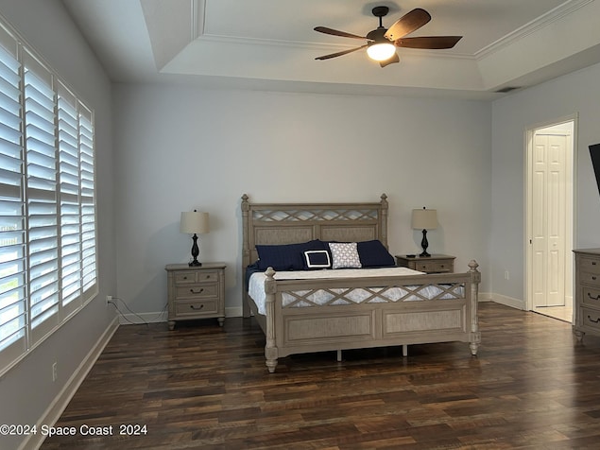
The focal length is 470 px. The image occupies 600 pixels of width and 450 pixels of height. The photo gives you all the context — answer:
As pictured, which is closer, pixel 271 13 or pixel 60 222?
pixel 60 222

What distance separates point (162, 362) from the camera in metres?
4.32

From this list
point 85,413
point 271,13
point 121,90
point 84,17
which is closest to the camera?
point 85,413

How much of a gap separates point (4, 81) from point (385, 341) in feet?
11.2

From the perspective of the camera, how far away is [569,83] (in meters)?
5.56

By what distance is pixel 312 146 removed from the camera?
6.35 m

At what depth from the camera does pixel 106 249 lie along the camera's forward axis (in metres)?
5.25

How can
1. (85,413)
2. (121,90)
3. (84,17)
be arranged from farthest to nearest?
(121,90), (84,17), (85,413)

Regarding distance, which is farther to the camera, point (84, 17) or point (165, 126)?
point (165, 126)

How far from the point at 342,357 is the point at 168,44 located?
3.54m

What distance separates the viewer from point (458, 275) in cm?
438

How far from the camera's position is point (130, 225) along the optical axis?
232 inches

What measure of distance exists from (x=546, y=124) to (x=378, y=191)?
2265 millimetres

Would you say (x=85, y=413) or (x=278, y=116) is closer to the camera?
(x=85, y=413)

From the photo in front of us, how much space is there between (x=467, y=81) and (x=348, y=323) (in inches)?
151

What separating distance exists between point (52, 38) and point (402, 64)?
407cm

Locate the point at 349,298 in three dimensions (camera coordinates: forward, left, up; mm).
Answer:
(4222, -441, -657)

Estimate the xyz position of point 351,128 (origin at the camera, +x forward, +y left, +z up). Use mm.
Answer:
(6468, -702, 1333)

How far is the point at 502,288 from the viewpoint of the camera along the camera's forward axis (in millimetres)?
6802

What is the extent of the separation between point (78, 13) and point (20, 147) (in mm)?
1682

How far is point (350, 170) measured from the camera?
6488mm

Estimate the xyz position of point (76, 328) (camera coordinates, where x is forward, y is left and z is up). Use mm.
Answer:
(3779, 1799, -831)

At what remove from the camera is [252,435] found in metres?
2.88
